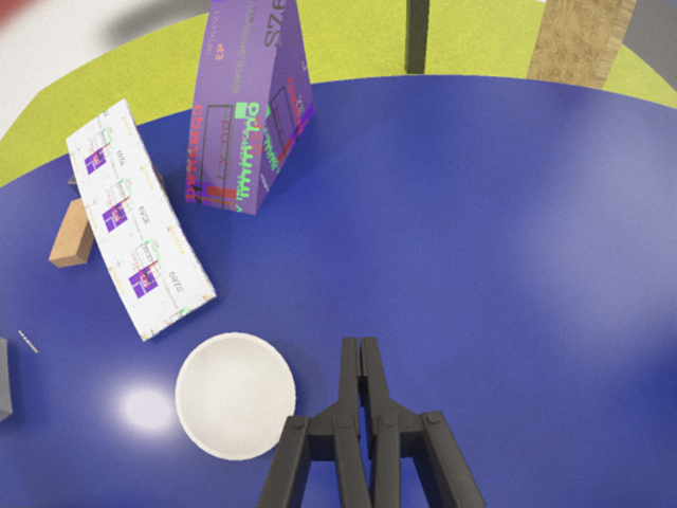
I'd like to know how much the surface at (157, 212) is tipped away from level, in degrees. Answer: approximately 27 degrees
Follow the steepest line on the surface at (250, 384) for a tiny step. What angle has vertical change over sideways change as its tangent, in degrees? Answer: approximately 0 degrees
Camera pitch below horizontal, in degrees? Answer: approximately 60 degrees
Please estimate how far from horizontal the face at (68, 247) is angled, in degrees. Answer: approximately 0 degrees
